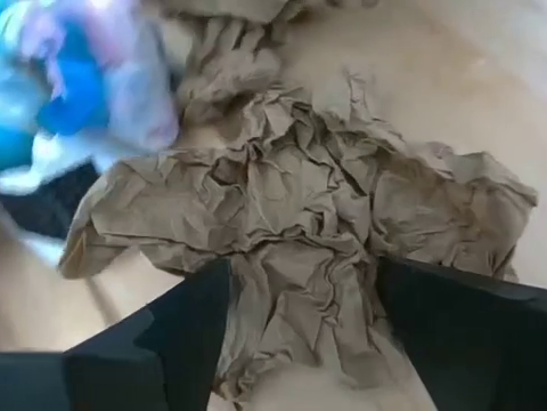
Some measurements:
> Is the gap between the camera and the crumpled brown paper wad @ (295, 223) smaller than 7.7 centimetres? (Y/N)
N
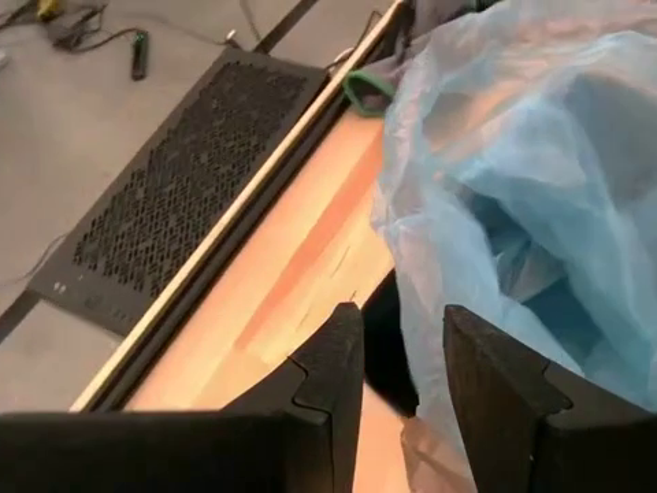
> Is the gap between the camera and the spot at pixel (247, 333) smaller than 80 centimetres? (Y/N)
Y
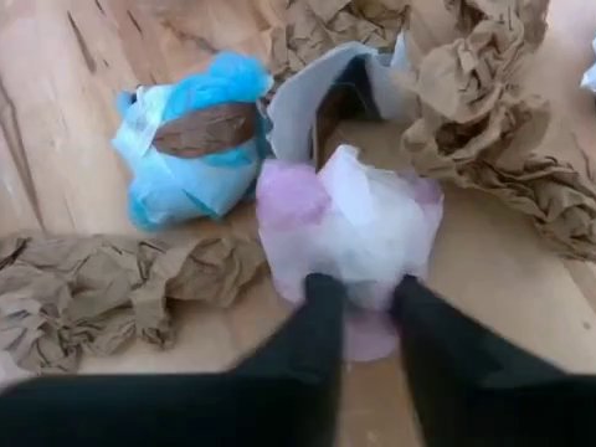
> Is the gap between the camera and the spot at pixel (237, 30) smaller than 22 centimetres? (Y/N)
Y
